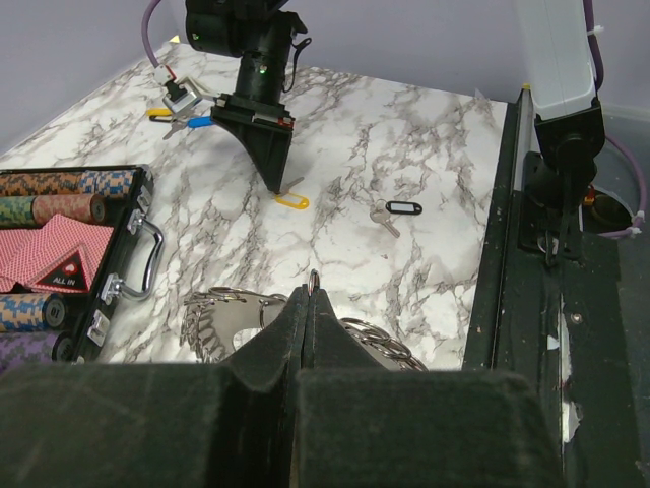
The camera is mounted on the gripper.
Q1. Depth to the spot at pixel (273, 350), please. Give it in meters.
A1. 0.088 metres

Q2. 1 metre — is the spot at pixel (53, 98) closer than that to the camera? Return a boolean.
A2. true

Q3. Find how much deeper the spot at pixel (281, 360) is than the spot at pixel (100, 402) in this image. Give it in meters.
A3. 0.050 metres

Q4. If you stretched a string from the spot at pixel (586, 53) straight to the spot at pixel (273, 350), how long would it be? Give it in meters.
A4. 0.435 metres

